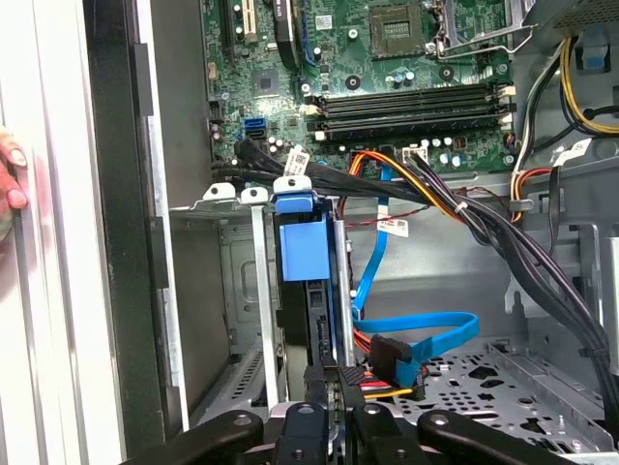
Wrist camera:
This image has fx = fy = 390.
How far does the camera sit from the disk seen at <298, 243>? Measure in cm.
17.7 cm
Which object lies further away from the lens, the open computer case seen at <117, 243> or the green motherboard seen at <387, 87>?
the green motherboard
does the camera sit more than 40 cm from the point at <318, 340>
no
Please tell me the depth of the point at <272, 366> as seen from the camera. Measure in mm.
183 mm
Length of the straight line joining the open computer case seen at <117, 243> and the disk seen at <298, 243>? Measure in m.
0.079 m
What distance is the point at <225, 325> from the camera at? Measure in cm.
32.4 cm
